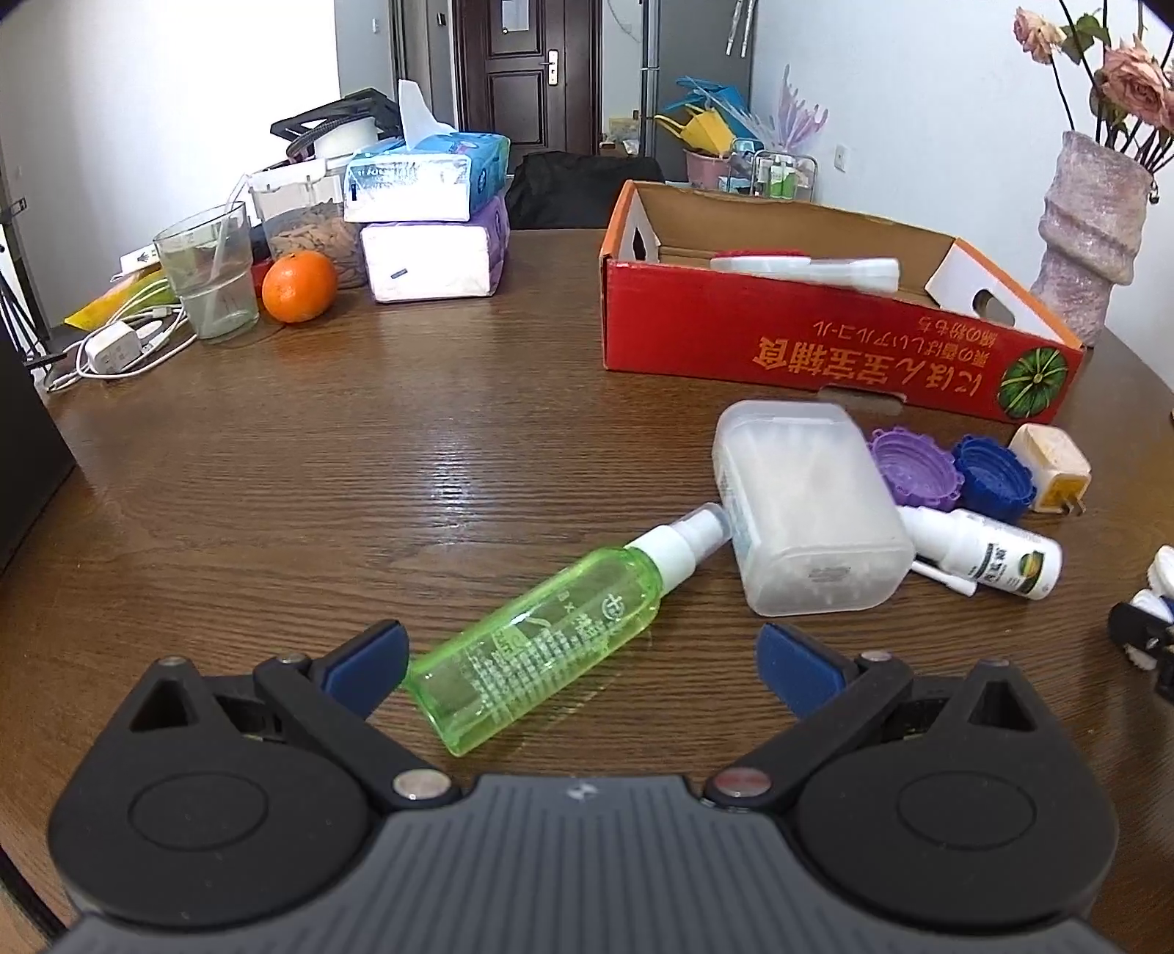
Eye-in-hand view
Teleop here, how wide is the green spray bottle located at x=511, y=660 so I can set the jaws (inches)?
1.2in, roughly.
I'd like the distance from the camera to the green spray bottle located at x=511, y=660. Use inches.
Maybe 5.9in.
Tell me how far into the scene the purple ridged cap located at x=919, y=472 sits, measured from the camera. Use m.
The camera is 0.229m from the purple ridged cap located at x=919, y=472.
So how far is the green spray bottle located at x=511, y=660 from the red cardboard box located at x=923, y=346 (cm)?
Looks like 27.7cm.
